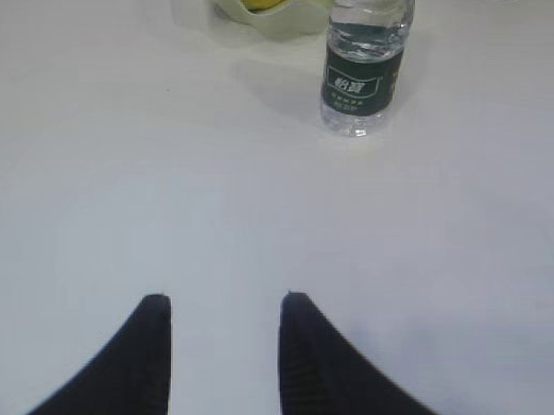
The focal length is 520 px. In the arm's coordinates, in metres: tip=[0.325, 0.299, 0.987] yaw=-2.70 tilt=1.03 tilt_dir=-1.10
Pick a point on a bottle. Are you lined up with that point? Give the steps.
Bottle: pixel (363, 52)
Where the gripper would land if lowered straight down: below the picture
Gap right in the picture ≈ 0.099 m
Gap up in the picture ≈ 0.277 m
Picture right, in the arm's axes = (cos(yaw), sin(yaw)) = (cos(-2.70), sin(-2.70)) = (-0.904, -0.427)
Picture up, in the arm's axes = (-sin(yaw), cos(yaw)) = (0.427, -0.904)
Move = gap right · picture right + gap up · picture up = 0.099 · (-0.904, -0.427) + 0.277 · (0.427, -0.904) = (0.029, -0.293) m
New position = tip + move = (0.325, 0.299) + (0.029, -0.293) = (0.354, 0.006) m
Distance to move = √(0.029² + (-0.293)²) = 0.294 m
Lined up (within 0.02 m)? 0.294 ≥ 0.02, so no
